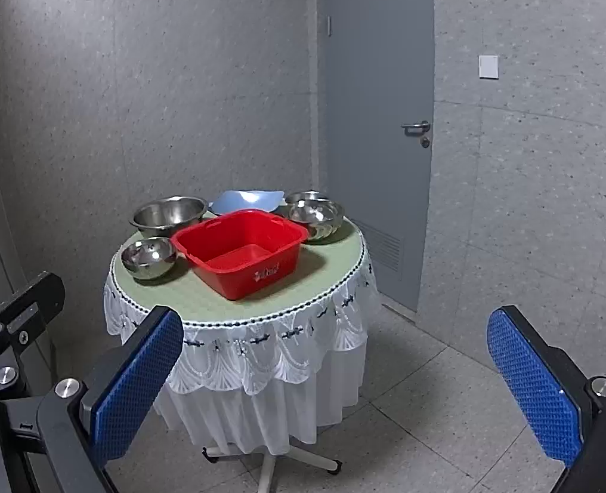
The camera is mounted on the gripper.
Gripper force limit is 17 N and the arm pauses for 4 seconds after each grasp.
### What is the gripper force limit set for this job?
17 N

### depth check: the round table at x=222, y=305 beyond the point at x=377, y=96? Answer yes or no.
no

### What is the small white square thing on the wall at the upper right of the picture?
A light switch or wall plate

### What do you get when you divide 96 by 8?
12

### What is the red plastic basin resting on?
The red basin is on the round table covered with a tablecloth.

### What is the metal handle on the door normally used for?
It is used to open and close the door.

